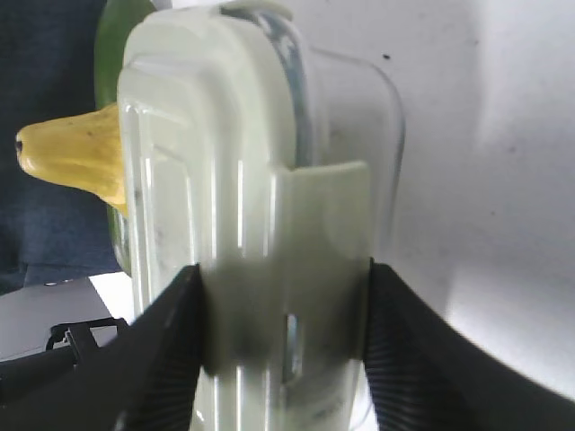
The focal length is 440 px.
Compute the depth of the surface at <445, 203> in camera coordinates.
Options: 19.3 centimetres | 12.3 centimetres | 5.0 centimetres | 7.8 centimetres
12.3 centimetres
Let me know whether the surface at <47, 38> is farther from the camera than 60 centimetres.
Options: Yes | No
No
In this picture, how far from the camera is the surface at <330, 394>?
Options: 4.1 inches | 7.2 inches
4.1 inches
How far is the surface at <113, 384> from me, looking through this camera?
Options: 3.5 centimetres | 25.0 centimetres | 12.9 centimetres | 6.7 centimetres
6.7 centimetres
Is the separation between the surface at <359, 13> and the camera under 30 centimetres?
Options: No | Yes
Yes
